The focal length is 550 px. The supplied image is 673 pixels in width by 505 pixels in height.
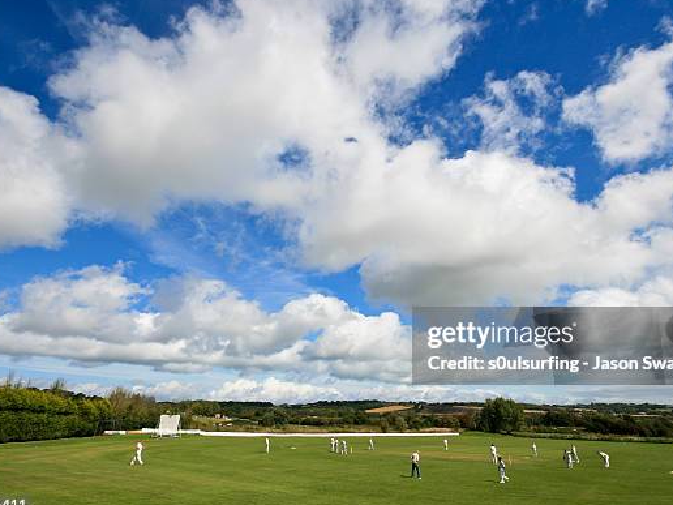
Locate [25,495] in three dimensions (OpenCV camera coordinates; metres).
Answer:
(-15.39, 12.02, 27.21)

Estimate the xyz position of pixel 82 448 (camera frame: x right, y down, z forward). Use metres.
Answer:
(-29.08, 22.48, 63.05)

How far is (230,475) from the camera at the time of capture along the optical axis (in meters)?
39.4

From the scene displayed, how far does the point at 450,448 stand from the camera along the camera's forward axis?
75.8 meters

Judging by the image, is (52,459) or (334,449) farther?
(334,449)

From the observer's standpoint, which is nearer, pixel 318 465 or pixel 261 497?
pixel 261 497

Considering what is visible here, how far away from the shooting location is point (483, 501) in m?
28.8

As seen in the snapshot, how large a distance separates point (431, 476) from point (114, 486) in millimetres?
21879

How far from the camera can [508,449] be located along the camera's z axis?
246 ft

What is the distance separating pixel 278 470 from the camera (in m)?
43.4

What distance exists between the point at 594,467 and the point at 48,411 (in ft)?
234

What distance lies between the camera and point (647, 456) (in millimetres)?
64520

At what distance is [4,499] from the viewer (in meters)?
25.9

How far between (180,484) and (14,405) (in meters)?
51.5

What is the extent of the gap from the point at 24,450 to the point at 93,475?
87.5ft

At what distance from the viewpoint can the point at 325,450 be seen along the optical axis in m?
66.6

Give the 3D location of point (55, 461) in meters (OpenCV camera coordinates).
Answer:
(-23.68, 17.61, 46.33)

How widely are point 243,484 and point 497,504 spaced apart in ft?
51.0

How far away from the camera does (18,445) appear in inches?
2584

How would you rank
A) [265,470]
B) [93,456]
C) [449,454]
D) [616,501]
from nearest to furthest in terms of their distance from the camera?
[616,501] < [265,470] < [93,456] < [449,454]

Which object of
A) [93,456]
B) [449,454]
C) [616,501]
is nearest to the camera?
[616,501]

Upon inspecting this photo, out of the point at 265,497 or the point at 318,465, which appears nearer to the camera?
the point at 265,497

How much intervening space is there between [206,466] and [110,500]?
19.5m
